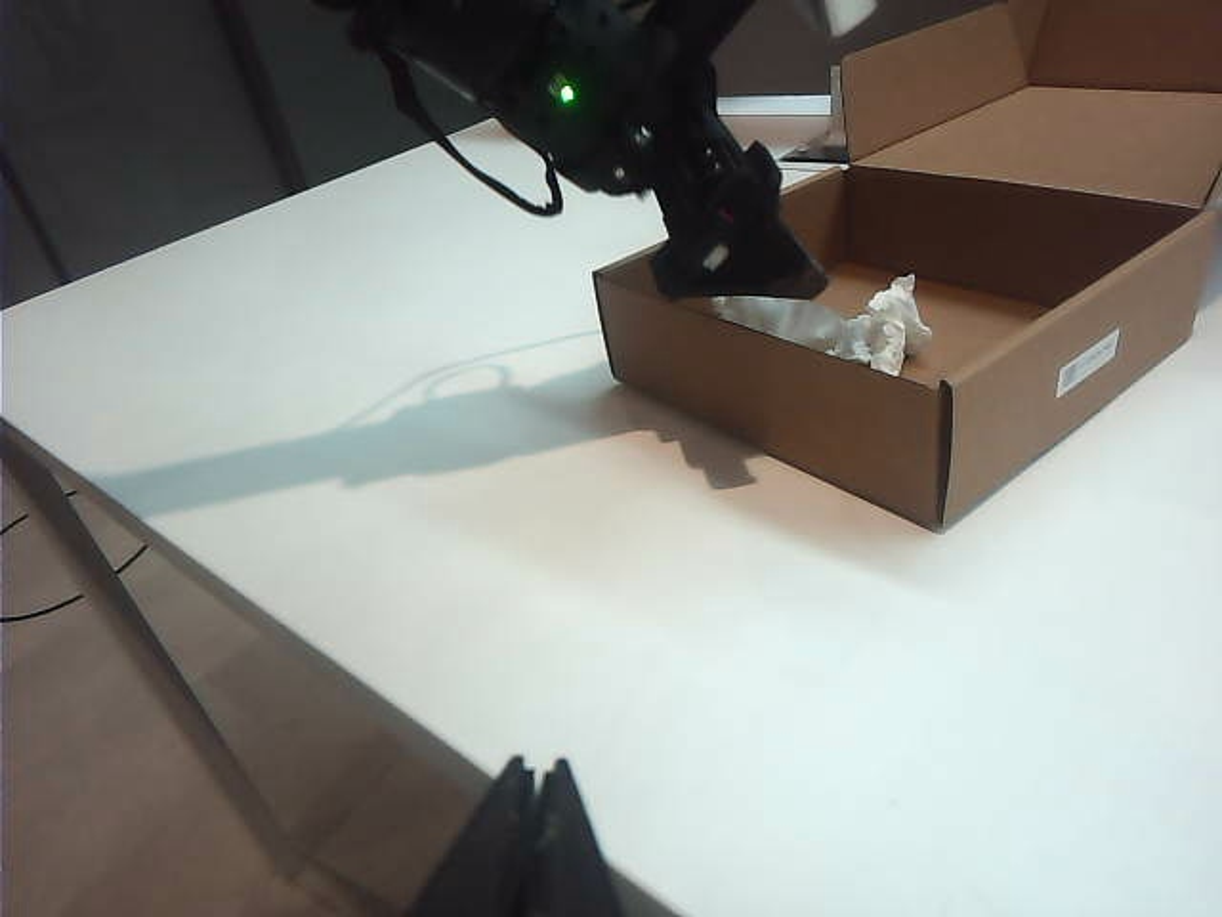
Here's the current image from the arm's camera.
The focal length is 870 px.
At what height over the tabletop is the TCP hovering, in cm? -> The tips are 13.5cm up.
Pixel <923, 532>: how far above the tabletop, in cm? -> It's 0.0cm up.
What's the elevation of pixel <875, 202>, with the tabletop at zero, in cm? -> Its height is 4.3cm.
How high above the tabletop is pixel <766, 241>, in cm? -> It's 9.4cm up.
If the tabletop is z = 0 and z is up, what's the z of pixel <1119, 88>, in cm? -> Its height is 5.8cm.
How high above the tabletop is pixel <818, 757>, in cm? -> Its height is 0.0cm.
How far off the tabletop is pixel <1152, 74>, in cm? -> Its height is 6.6cm.
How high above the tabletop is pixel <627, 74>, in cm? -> Its height is 16.3cm.
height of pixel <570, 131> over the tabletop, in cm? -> It's 14.8cm up.
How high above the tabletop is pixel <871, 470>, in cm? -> Its height is 1.7cm.
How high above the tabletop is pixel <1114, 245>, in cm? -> It's 3.9cm up.
